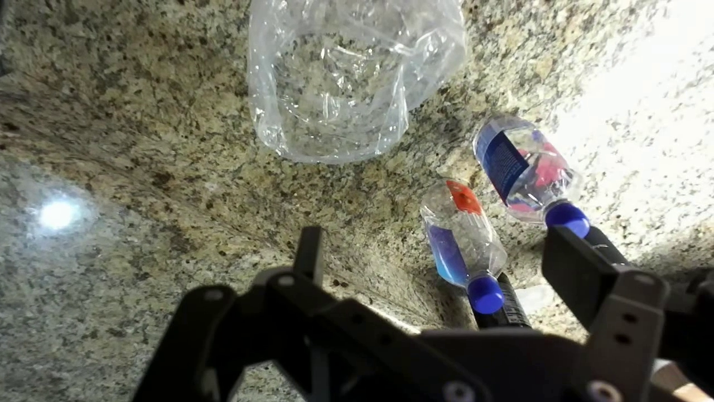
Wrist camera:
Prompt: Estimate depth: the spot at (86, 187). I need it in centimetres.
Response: 36

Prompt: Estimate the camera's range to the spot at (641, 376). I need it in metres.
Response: 0.07

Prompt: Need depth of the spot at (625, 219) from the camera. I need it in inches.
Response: 22

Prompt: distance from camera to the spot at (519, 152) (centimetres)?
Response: 39

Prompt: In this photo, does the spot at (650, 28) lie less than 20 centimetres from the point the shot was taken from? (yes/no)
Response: no

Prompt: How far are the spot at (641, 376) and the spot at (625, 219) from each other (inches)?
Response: 23

